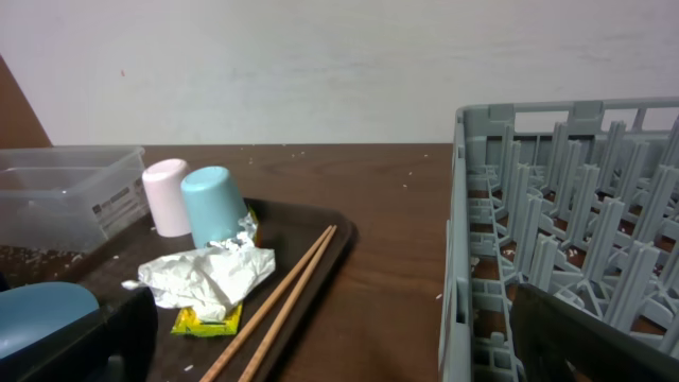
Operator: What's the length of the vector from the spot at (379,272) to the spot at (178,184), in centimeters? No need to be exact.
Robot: 27
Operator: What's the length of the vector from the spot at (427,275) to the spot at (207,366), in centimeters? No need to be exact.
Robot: 21
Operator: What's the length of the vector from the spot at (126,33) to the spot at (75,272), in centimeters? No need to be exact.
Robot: 49
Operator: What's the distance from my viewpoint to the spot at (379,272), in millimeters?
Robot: 344
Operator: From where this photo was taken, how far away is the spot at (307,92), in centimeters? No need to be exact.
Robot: 61
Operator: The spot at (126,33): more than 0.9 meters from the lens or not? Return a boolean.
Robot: False
